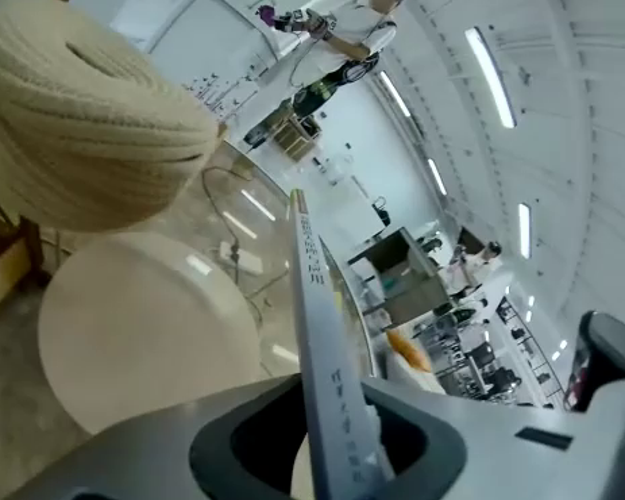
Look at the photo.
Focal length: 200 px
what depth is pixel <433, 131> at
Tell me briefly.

Estimated at 421 centimeters.

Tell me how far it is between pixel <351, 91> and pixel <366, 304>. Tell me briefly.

About 589 centimeters apart.

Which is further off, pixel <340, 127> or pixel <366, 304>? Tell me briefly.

The farther one is pixel <340, 127>.

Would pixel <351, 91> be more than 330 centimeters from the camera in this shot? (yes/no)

yes

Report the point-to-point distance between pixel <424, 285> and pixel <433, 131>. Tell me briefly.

Looks like 463 centimeters.

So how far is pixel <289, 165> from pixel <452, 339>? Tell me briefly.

Roughly 473 centimeters.

